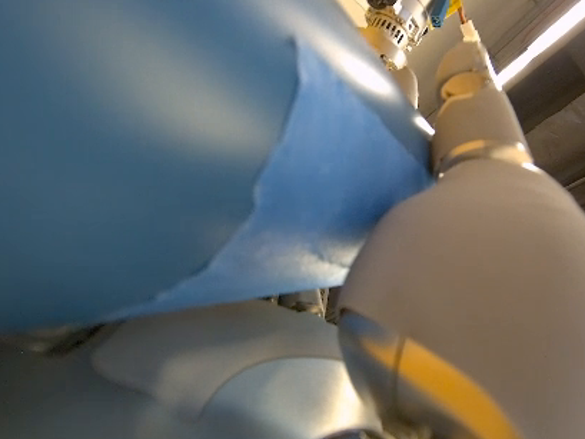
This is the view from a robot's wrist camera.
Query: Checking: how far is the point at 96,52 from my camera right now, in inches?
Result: The point at 96,52 sits about 1.8 in away.
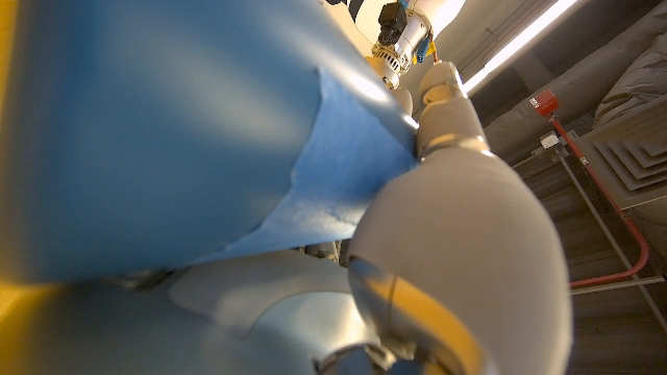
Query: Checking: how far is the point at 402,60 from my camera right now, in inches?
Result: The point at 402,60 sits about 12.5 in away.
